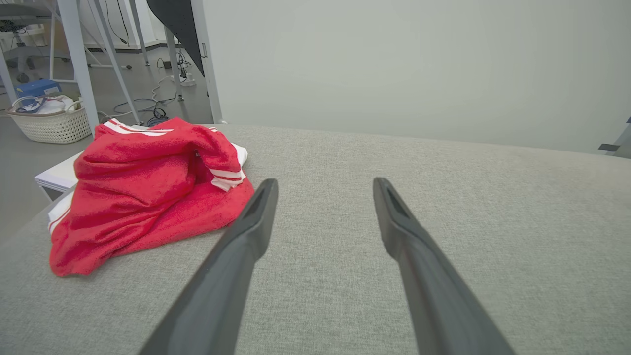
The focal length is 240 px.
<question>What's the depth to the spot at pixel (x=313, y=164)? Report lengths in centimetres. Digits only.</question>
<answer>34.1</answer>
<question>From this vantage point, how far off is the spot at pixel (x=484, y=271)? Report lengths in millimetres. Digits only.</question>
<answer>215</answer>
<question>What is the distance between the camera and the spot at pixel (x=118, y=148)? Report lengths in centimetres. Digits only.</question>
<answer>22.5</answer>
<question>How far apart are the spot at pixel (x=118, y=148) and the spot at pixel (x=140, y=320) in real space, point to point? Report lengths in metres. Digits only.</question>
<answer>0.154</answer>
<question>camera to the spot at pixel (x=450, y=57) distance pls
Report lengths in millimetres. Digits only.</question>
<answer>564</answer>
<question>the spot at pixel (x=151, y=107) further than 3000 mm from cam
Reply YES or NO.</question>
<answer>NO</answer>
